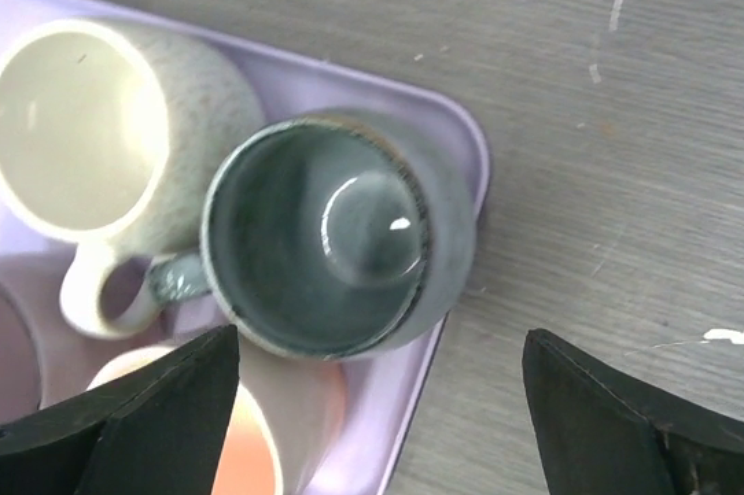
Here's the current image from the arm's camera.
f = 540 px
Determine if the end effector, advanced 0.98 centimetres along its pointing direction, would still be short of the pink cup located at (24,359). Yes.
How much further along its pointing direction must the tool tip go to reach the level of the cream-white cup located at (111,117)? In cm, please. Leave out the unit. 11.7
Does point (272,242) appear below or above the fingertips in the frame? Above.
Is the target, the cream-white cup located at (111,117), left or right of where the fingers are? left
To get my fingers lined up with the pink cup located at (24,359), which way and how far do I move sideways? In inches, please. left 5.4
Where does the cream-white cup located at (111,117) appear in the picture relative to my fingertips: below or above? Above.
